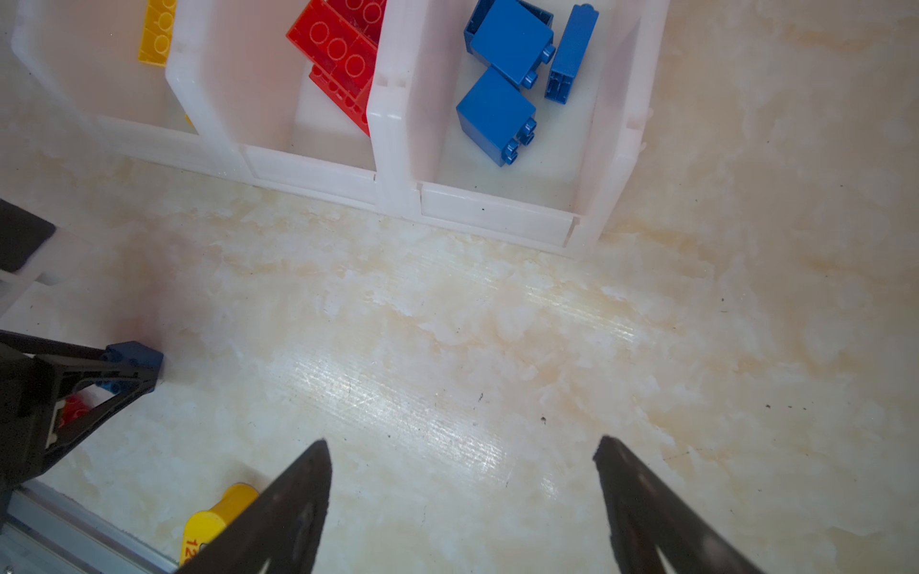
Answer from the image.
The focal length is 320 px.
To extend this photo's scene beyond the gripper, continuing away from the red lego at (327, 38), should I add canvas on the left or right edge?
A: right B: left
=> A: right
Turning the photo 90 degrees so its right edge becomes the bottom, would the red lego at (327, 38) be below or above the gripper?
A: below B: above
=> B: above
